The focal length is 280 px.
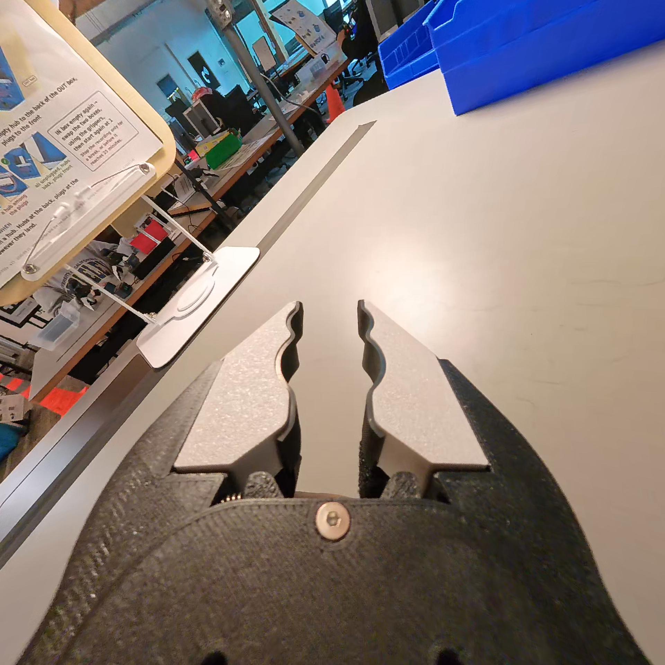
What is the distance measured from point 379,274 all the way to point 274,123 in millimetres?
2131

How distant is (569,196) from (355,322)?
0.182 metres

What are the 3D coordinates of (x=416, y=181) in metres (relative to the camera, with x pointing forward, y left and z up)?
(0.324, -0.098, 0.176)

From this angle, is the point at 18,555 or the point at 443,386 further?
the point at 18,555

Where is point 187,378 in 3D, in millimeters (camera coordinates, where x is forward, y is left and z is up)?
(326, 170, -53)

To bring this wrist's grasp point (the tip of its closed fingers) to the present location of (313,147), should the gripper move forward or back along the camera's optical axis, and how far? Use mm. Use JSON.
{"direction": "forward", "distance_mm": 466}

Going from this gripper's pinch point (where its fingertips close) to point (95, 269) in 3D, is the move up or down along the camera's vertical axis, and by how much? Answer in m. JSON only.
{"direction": "up", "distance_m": 0.393}

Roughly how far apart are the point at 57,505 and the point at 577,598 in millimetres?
456

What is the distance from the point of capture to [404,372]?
0.089m

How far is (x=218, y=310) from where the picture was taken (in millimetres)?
389

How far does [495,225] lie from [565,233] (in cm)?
4.8

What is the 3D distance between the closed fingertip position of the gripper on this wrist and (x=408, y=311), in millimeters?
88

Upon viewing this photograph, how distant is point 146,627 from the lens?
39mm

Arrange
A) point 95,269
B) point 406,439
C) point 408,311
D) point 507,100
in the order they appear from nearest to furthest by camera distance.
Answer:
point 406,439, point 408,311, point 507,100, point 95,269

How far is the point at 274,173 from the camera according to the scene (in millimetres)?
3533

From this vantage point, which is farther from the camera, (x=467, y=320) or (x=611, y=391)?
(x=467, y=320)

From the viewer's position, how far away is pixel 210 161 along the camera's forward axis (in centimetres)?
198.0

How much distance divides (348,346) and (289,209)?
1.128 ft

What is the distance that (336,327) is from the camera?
0.249m

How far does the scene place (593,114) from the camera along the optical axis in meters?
0.240

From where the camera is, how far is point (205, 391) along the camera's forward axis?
8.2 centimetres

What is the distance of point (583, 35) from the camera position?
26.4cm

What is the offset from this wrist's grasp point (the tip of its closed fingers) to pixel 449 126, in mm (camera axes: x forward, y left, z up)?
(207, -151, 249)

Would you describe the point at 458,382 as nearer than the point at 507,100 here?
Yes

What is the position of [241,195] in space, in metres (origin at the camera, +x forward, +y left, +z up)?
(1.669, 0.544, 0.817)

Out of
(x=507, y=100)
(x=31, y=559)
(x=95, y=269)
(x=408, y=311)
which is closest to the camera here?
(x=408, y=311)

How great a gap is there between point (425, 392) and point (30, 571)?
0.419 meters
